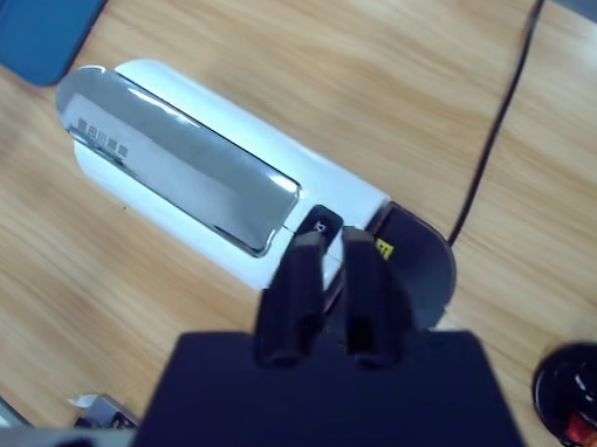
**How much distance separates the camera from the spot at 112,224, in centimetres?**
About 48.1cm.

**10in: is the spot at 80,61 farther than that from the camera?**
Yep.

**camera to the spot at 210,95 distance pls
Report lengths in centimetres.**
About 24.1cm.

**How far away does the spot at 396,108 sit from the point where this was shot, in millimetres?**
About 410mm.

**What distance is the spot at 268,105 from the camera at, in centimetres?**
About 44.7cm.

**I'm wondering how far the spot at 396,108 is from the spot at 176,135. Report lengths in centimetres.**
About 28.4cm.

